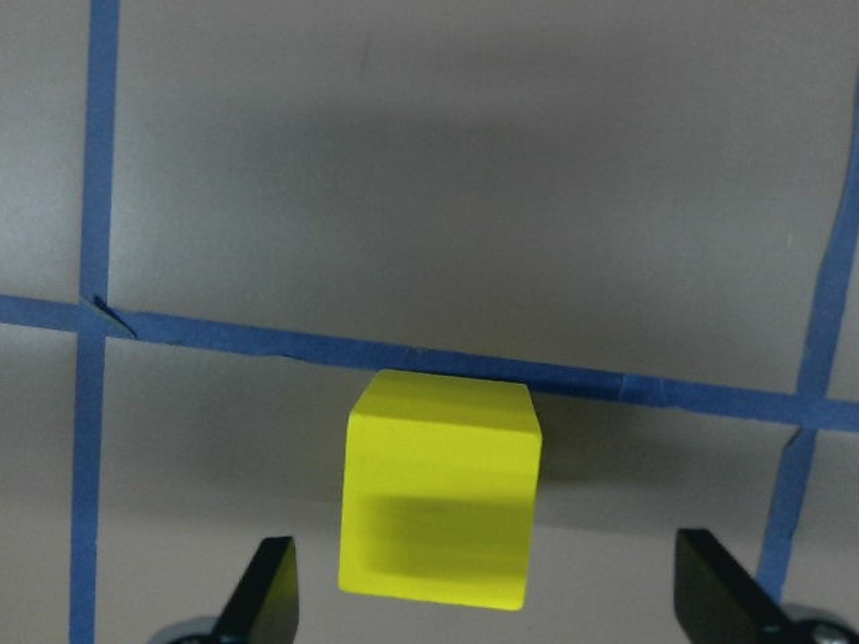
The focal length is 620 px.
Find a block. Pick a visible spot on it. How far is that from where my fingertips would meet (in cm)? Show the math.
Where the fingertips would meet: pixel (481, 547), depth ~ 16.0 cm
Block: pixel (443, 448), depth ~ 15.9 cm
Ahead = object depth - fingertip depth = 15.9 - 16.0 = -0.1 cm
Right of the fingertips ~ -1.0 cm
Down from the fingertips ~ -2.6 cm
Distance = sqrt(ahead**2 + right**2 + down**2) = sqrt((-0.1)**2 + (-1.0)**2 + (-2.6)**2) = 2.8 cm
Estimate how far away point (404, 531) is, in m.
0.162
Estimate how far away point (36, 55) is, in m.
0.202
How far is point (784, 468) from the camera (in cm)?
20.4
